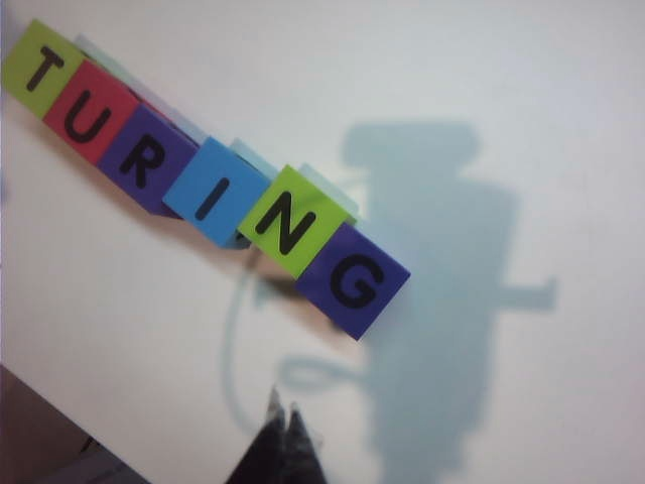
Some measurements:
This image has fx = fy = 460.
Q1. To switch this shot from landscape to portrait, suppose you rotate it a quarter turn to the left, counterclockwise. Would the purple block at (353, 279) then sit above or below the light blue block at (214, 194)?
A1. above

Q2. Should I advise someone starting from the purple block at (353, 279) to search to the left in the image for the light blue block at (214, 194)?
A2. yes

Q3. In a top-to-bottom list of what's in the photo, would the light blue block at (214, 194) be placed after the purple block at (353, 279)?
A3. no

